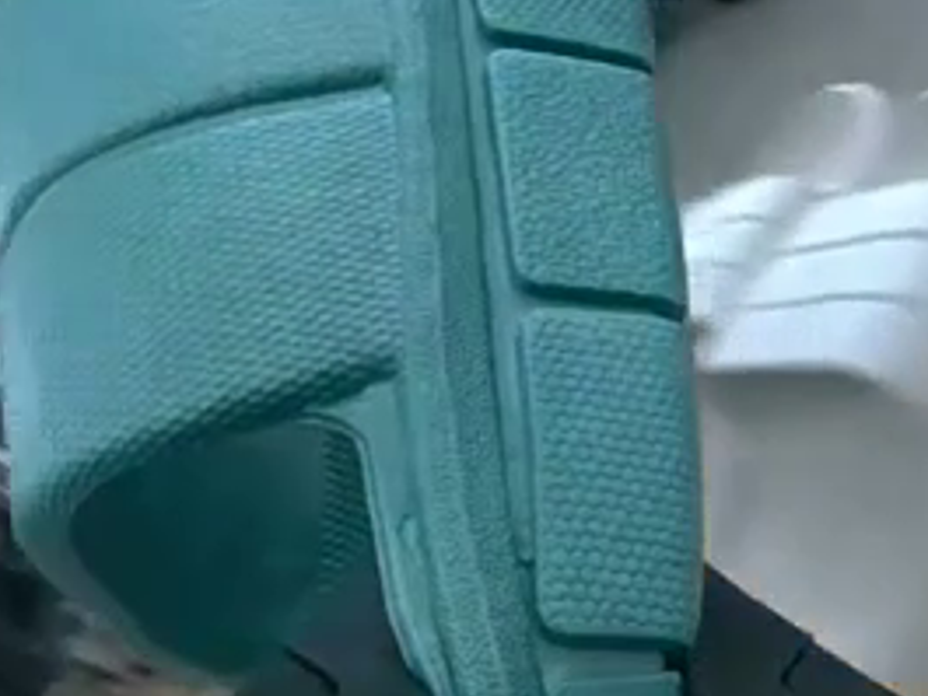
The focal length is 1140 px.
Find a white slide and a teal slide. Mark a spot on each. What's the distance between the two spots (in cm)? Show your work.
White slide: pixel (901, 320), depth ≈ 30.2 cm
Teal slide: pixel (309, 22), depth ≈ 9.1 cm
Difference across the image ≈ 13.7 cm
Depth difference = 30.2 - 9.1 = 21.1 cm
Straight-line distance = √(difference across the image² + depth difference²) = √(13.7² + 21.1²) = 25.2 cm
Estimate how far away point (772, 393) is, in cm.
34.6
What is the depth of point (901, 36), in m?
2.66
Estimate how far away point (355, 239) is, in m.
0.08
